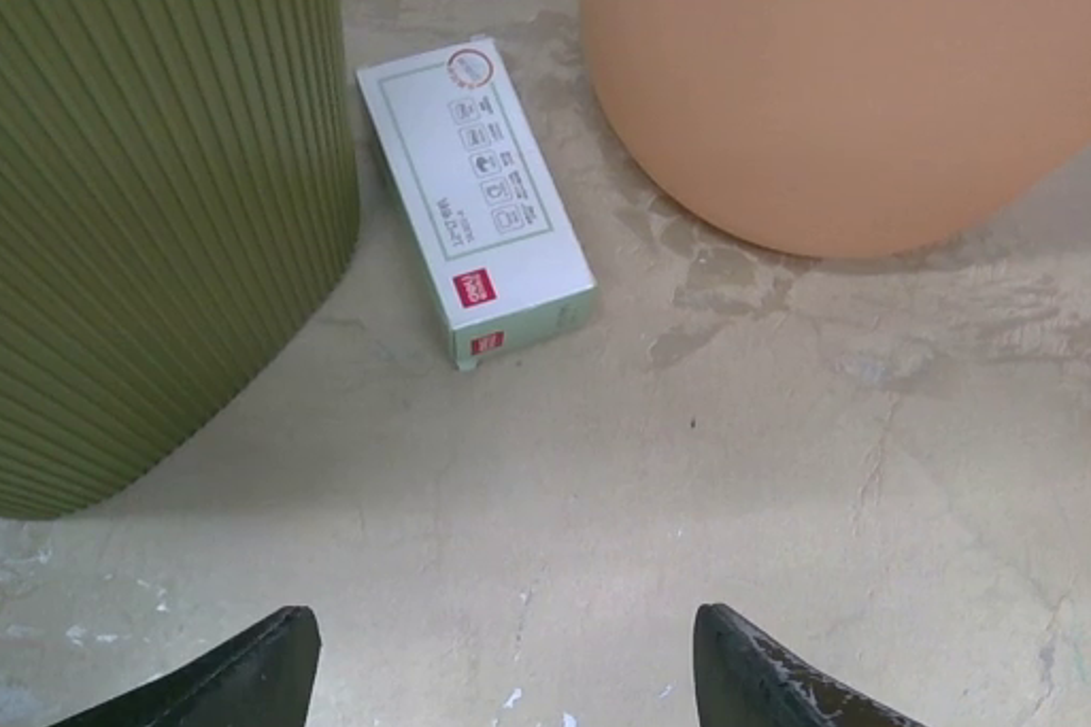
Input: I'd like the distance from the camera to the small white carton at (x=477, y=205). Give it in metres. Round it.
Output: 0.30 metres
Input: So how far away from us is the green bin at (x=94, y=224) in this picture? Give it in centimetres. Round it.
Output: 20 centimetres
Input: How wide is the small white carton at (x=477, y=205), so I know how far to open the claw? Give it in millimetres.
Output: 54 millimetres
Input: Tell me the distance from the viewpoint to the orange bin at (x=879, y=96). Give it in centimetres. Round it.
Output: 24 centimetres
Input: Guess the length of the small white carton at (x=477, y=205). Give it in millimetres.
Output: 116 millimetres
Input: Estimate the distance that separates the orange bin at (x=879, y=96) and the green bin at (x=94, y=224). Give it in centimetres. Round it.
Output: 22 centimetres
